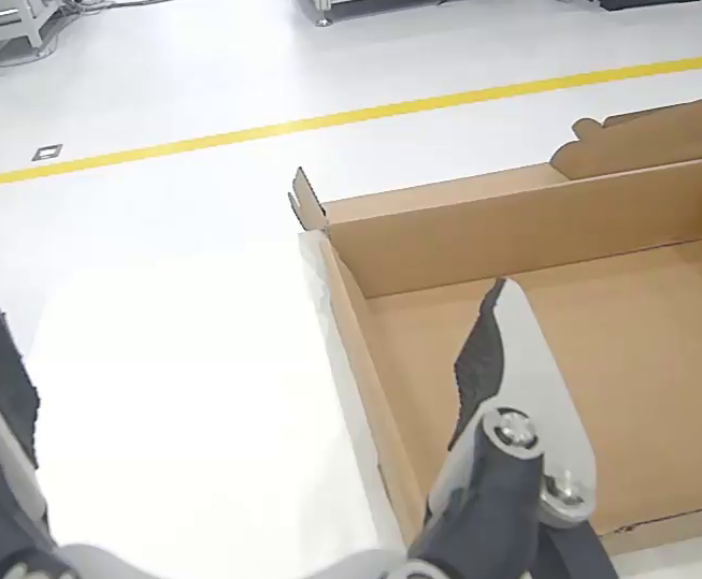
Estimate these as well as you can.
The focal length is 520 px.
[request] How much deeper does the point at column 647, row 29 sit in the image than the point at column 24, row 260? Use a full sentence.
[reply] The distance from the camera to the point at column 647, row 29 exceeds that to the point at column 24, row 260 by 1.03 m.
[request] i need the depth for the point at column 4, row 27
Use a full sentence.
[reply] The depth at the point at column 4, row 27 is 2.85 m.
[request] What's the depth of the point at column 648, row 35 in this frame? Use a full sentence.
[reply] Seen from the camera, the point at column 648, row 35 lies at a depth of 2.47 m.
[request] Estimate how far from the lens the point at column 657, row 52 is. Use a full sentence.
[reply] The point at column 657, row 52 appears at a camera distance of 2.34 m.
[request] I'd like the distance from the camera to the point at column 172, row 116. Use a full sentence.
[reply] The camera is separated from the point at column 172, row 116 by 2.15 m.
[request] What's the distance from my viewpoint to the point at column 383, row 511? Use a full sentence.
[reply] The estimated depth of the point at column 383, row 511 from the camera is 0.31 m.
